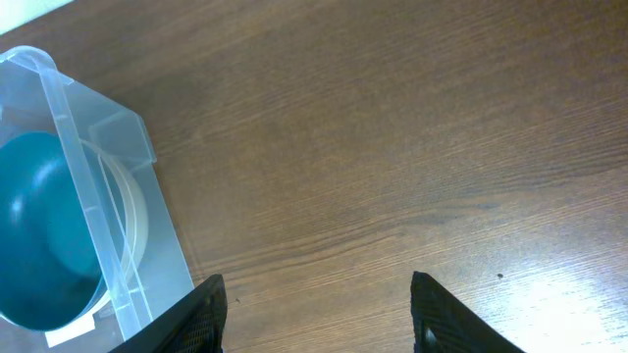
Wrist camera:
### How far to the side of the end effector does the container at column 153, row 259 lie?
[A] 17 centimeters right
[B] 17 centimeters left
B

### Suppose you drive the end effector forward by 40 centimeters. Would you still come up short of the container at column 153, row 259?
[A] No
[B] Yes
A

